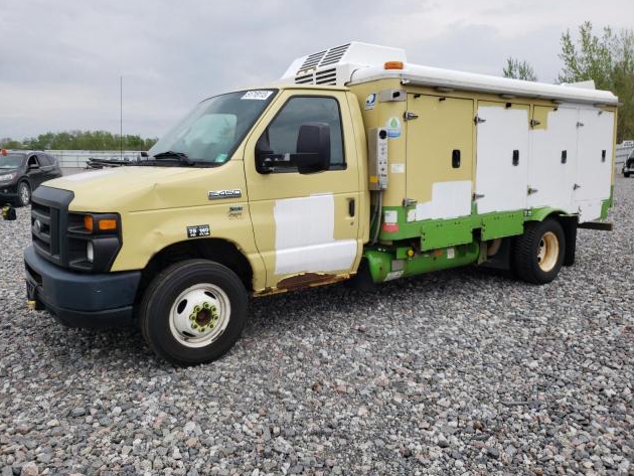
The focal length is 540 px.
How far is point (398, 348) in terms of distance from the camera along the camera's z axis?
506 centimetres

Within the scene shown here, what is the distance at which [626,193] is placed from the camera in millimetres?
20480

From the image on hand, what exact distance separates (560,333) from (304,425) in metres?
3.04

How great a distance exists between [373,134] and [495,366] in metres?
2.52

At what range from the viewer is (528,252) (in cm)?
710

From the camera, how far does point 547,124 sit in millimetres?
7129

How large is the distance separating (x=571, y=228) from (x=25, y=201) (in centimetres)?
1472

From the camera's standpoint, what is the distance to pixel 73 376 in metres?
4.44

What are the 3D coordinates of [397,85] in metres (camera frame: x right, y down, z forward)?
(0.80, -1.53, 5.45)

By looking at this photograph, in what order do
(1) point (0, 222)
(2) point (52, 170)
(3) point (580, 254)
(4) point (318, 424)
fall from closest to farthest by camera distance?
(4) point (318, 424)
(3) point (580, 254)
(1) point (0, 222)
(2) point (52, 170)

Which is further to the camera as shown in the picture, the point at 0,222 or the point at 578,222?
the point at 0,222

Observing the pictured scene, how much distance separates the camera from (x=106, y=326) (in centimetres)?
430

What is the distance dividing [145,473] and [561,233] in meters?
6.37

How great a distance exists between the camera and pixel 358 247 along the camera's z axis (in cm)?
553

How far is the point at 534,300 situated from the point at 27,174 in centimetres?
1471

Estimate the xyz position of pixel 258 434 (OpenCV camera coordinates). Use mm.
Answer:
(-393, 1309, 3632)

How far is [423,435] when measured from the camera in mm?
3619

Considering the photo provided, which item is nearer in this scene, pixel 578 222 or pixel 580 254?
pixel 578 222

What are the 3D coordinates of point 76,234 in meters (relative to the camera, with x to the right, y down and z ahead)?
(-1.86, -0.02, 4.21)

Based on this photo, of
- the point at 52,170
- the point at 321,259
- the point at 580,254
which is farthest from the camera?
the point at 52,170

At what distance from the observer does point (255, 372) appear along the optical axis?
4.55 m

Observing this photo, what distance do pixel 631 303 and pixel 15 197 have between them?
15.4 metres

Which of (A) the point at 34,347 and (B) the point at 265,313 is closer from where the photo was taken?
(A) the point at 34,347
